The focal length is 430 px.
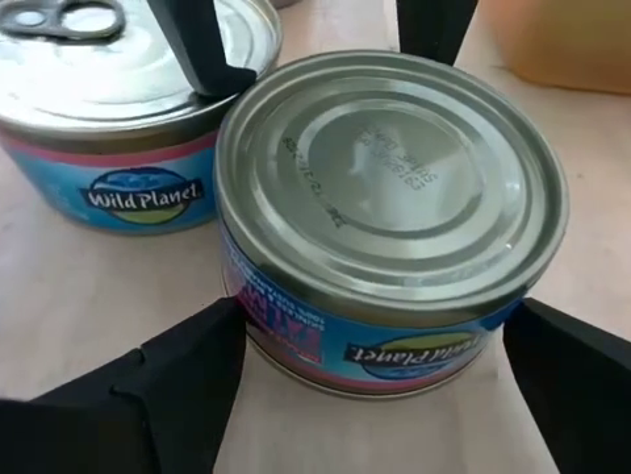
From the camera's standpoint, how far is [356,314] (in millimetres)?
77

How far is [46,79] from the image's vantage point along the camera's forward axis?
11.0 centimetres

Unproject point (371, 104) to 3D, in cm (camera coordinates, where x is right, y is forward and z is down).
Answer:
(1.3, 10.0, -3.1)

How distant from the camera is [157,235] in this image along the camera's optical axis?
141 mm

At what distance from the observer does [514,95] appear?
0.659 ft

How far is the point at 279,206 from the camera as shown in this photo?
0.277 ft

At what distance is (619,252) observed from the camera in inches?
6.04

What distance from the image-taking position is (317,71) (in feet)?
0.345

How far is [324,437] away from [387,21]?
228 mm

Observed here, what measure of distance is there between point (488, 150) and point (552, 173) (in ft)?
0.049

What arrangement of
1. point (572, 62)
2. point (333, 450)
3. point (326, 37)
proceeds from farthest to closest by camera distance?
point (326, 37) > point (572, 62) > point (333, 450)

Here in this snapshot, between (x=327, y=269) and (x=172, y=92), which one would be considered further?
(x=172, y=92)

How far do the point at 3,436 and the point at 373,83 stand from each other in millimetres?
96

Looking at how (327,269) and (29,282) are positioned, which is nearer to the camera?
(327,269)

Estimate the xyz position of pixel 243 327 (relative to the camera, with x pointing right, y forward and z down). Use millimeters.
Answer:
(-17, 103, 22)

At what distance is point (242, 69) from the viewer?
0.113 m

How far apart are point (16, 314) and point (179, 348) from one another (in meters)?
0.074
